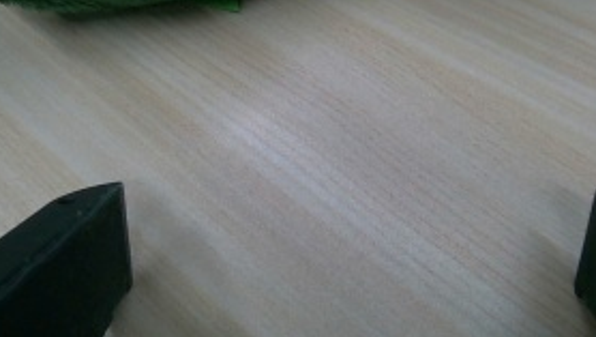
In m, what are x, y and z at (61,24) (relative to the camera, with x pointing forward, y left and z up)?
(0.131, 0.067, 0.040)

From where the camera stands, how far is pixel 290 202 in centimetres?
10.6

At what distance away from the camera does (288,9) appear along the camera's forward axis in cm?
13.3

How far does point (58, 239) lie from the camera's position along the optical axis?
62 mm

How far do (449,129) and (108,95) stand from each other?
0.284 feet

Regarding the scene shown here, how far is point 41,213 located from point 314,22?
8.8 centimetres

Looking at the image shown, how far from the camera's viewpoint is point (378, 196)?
0.349 feet

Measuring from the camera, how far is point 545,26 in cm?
12.8

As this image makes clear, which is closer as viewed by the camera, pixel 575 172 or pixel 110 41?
pixel 575 172

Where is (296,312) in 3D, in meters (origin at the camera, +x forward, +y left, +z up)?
(0.095, 0.000, -0.029)

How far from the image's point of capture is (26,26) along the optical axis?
13.1cm

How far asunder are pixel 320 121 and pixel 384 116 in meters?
0.016

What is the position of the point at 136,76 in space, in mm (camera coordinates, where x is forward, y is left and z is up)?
(123, 42, 24)

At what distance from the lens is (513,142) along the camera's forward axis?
4.41 inches

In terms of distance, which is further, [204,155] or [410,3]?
[410,3]

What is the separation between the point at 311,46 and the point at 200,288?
0.227 feet

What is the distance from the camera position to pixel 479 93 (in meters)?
0.119

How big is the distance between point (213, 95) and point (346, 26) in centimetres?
4.2

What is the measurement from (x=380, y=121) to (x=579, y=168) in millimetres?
48

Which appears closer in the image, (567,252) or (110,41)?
(567,252)

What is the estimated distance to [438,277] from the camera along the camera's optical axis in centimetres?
9.8
